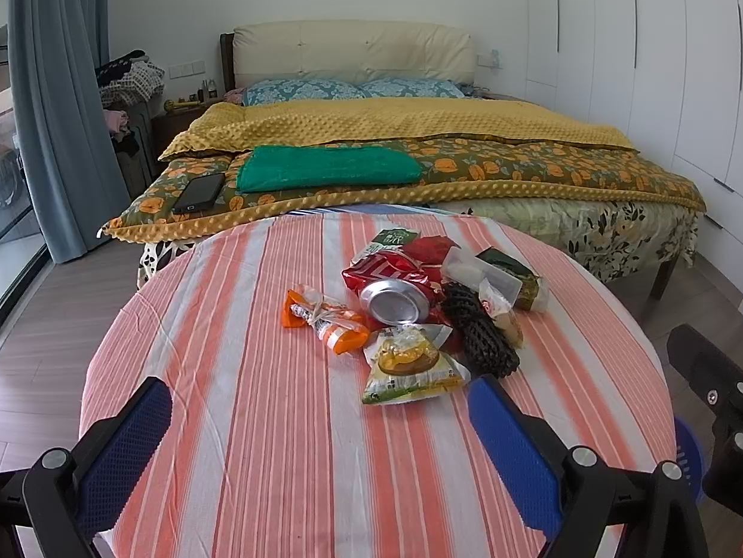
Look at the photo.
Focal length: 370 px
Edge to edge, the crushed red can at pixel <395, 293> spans 0.06 metres.
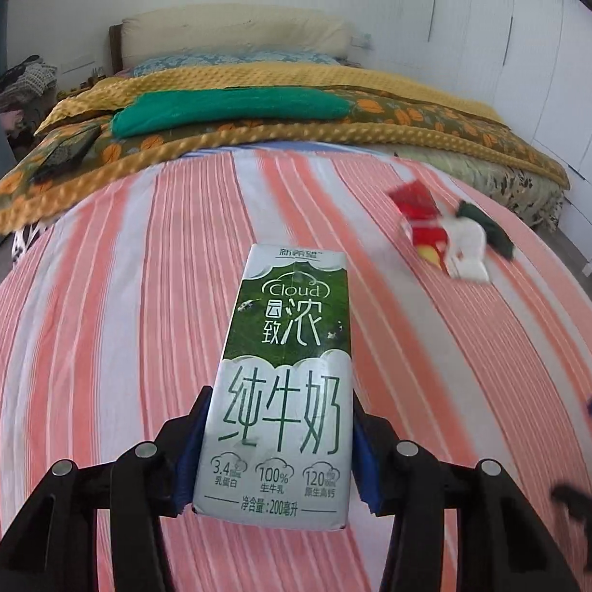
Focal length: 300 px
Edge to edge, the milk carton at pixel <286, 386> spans 0.05 metres.
